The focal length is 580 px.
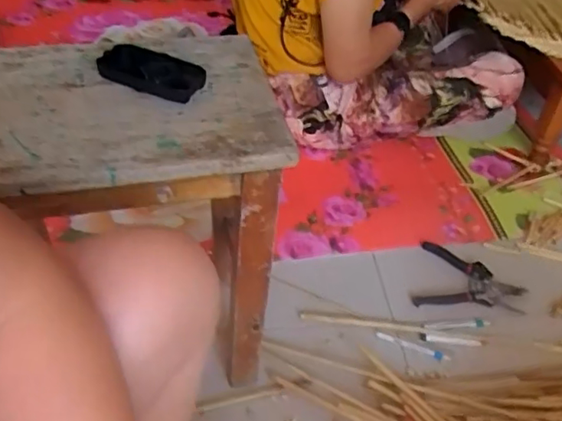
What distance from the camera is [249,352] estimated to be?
81.4 centimetres

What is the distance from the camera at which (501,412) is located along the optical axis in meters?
0.836

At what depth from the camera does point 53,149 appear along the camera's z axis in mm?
545

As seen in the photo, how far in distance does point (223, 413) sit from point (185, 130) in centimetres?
44.6

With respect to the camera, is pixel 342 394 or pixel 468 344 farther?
pixel 468 344

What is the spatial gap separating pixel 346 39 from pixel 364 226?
14.55 inches

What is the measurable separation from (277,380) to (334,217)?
35.3cm

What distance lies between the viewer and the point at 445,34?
1538 mm

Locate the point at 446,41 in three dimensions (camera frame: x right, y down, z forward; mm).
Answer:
(441, -452, 1561)

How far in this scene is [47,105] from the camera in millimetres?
588

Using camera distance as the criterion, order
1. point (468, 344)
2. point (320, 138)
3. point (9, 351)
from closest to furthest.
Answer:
point (9, 351)
point (468, 344)
point (320, 138)

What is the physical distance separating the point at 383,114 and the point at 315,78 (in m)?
0.162

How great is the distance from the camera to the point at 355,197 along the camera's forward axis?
1216 mm

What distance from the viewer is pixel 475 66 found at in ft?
3.819

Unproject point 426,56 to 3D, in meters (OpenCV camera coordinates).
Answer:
(0.364, -0.385, 1.455)

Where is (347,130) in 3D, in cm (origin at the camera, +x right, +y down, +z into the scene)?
(14.4, -17.2, 125.1)

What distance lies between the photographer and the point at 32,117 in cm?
57.3

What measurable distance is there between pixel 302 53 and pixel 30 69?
619 millimetres

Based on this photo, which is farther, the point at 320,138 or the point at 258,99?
the point at 320,138

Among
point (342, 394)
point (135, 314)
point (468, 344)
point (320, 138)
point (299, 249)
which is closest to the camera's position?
point (135, 314)

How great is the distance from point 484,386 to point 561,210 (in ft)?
1.556

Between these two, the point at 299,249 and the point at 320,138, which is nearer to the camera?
the point at 299,249

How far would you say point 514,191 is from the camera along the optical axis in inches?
47.81
